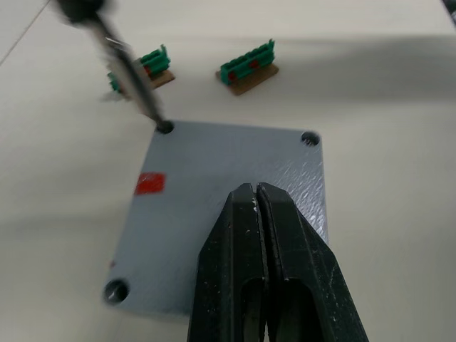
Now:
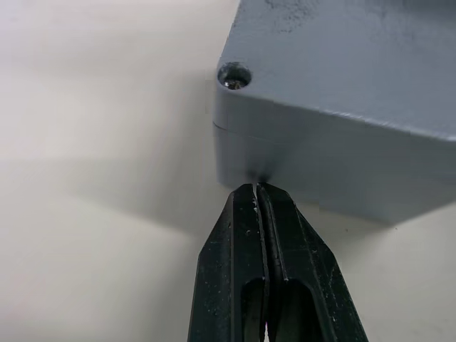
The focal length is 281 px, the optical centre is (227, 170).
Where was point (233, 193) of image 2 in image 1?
on the gripper
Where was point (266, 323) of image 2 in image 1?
on the gripper
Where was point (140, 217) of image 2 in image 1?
out of view
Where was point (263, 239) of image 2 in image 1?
on the gripper
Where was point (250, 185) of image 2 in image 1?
on the gripper
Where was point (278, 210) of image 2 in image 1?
on the gripper
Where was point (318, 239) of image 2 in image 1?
on the gripper
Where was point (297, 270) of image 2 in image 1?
on the gripper
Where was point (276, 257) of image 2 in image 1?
on the gripper
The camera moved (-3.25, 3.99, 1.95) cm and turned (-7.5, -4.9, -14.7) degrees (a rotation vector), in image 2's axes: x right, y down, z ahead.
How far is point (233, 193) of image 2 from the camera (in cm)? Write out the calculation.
In image 1: it moves with the camera, so can't triangulate
Depth ≈ 8.0 cm
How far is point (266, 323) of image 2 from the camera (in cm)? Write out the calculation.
In image 1: it moves with the camera, so can't triangulate
Depth ≈ 6.3 cm
